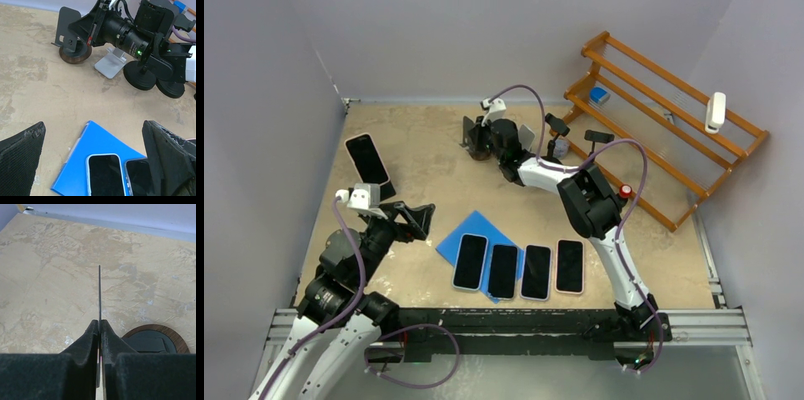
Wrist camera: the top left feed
Q: Along the approach direction, how far is the thin back plate near <67, 24> past the fingertips? I need it in centimeters. Answer in a sentence.
A: The forward offset of the thin back plate near <67, 24> from the gripper's fingertips along the approach axis is 35.8 cm.
Q: what sideways move puts the gripper in line with the thin back plate near <67, 24>? I need it in centimeters. Answer in a sentence.
A: Measured sideways from the fingers, the position of the thin back plate near <67, 24> is 9.1 cm to the left.
